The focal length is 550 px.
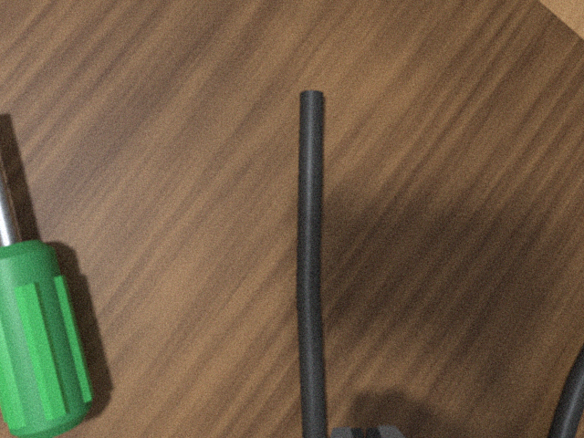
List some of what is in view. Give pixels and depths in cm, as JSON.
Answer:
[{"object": "screwdriver", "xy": [26, 314], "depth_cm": 12.2}]

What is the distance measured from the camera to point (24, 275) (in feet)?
0.403

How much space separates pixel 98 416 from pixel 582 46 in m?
0.185

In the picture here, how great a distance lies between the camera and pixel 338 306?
0.527ft

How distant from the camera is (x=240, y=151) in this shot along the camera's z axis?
0.156 metres

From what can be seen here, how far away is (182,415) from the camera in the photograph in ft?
0.489

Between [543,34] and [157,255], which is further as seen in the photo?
[543,34]

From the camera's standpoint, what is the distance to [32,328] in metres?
0.122

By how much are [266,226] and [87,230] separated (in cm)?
4.9

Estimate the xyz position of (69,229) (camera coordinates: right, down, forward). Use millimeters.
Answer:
(-60, 3, 144)

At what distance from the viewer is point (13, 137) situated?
0.141 meters

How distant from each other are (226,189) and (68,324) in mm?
55

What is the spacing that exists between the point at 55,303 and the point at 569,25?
176 millimetres

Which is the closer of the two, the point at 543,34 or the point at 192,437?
the point at 192,437

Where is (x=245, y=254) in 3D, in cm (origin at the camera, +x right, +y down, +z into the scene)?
(-1.3, 1.0, 15.5)

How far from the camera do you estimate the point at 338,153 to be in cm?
16.3

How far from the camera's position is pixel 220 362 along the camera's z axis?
15.2 cm
